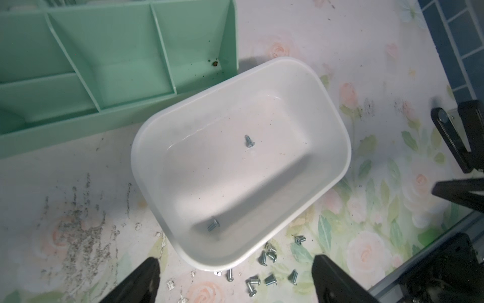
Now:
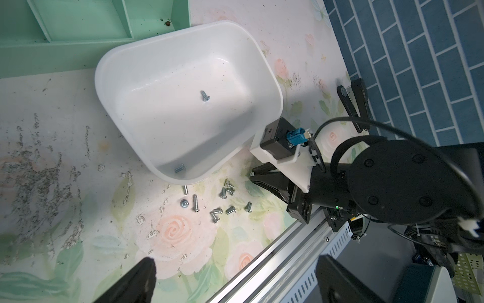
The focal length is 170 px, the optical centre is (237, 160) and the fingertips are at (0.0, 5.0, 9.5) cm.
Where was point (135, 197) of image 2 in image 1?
[168, 259]
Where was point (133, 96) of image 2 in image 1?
[173, 151]
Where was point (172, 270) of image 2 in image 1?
out of view
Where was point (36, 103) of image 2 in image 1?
[90, 163]
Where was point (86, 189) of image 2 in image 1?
[123, 249]
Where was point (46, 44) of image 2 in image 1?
[96, 114]
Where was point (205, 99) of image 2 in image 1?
[250, 145]
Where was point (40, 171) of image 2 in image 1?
[87, 230]
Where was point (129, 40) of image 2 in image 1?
[172, 96]
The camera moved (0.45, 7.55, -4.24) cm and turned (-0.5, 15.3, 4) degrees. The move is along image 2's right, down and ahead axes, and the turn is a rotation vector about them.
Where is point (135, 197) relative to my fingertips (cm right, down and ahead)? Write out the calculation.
Same point in image 1: (168, 259)
Lens distortion: small
With the camera's turn undone = (168, 259) rotated by (0.5, -15.3, -4) degrees = (117, 279)
Shift in y = 279 - 197 = 82 px
Pixels from centre = 279 - 160 = 119 px
Depth = (focal length * move down - pixels from centre * move ahead) / shift = (170 * 7.55 - 119 * (-4.24)) / 82 = (1283.5 - (-504.56)) / 82 = 1788.06 / 82 = 21.8 cm
Right of the camera ≈ -13.1 cm
Down from the camera ≈ 4.4 cm
From the fingertips = (right, down, depth) - fingertips = (-13.1, 4.4, 21.8) - (0.0, 5.0, 9.5) = (-13.1, -0.6, 12.3) cm
Between the fingers? no
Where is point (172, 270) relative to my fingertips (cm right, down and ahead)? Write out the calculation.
Same point in image 1: out of view, so can't triangulate
Depth ≈ 23.5 cm
Right of the camera ≈ -9.0 cm
Down from the camera ≈ 14.3 cm
From the fingertips = (right, down, depth) - fingertips = (-9.0, 14.3, 23.5) - (0.0, 5.0, 9.5) = (-9.0, 9.3, 14.0) cm
Between the fingers? no
